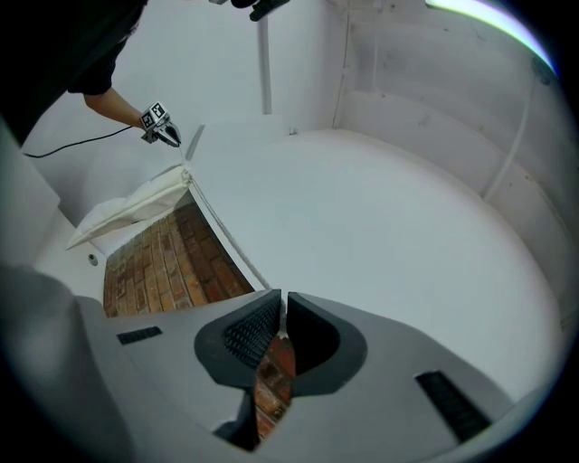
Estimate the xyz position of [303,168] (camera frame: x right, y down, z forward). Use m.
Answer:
(0.072, -0.270, 0.600)

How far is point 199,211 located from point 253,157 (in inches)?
16.65

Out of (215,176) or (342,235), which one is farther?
(215,176)

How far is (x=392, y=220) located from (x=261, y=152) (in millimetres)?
790

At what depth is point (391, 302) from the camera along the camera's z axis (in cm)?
21.3

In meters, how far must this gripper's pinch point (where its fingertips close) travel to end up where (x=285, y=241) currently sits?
0.211

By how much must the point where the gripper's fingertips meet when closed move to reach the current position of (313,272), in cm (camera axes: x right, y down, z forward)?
(5.8, 3.8, 15.5)

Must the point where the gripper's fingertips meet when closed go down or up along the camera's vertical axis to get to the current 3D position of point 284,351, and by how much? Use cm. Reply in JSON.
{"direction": "down", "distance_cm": 25.5}

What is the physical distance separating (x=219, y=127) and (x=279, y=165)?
1.549 ft

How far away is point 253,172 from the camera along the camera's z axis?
0.599 metres

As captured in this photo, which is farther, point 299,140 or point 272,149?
point 299,140

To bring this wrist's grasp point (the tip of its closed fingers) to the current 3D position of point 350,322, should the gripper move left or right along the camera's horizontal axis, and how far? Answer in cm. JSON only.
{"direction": "right", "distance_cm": 4.3}

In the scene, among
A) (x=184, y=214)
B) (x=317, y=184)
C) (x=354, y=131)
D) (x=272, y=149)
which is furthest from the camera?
(x=354, y=131)

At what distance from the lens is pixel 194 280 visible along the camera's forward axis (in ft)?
1.310

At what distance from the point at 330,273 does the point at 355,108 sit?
1.874 metres

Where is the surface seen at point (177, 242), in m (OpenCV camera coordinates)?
(-0.493, 0.071, 0.512)

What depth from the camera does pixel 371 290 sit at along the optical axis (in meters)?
0.235

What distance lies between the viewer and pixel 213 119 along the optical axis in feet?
2.265

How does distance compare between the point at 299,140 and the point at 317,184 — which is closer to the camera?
the point at 317,184

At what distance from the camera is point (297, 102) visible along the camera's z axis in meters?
0.954

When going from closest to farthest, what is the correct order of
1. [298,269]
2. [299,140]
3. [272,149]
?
1. [298,269]
2. [272,149]
3. [299,140]

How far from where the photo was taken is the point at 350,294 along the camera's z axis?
230 millimetres

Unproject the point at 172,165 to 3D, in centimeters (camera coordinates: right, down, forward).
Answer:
(-73.0, -39.2, 66.4)

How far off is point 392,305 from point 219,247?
0.557 meters

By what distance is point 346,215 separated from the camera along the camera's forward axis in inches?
15.09

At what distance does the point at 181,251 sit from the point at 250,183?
1.338ft

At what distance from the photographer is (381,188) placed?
19.58 inches
